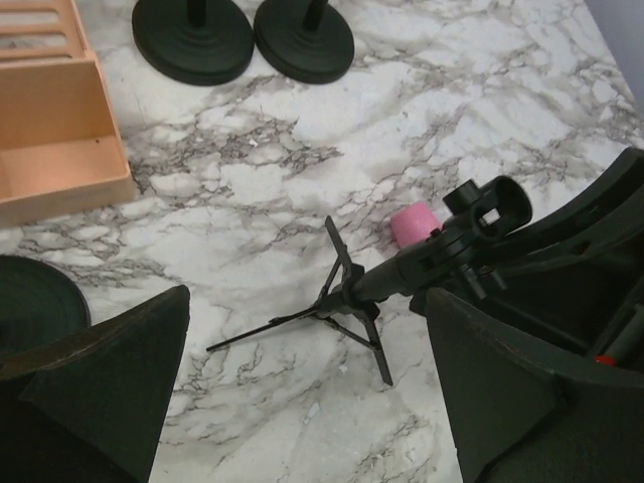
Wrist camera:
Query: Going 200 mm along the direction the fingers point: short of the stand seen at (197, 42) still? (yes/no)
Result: Yes.
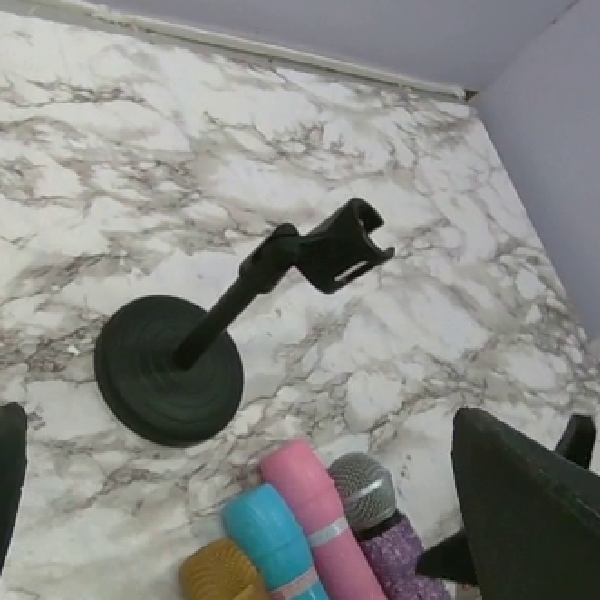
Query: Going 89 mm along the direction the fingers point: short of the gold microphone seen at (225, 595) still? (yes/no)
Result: No.
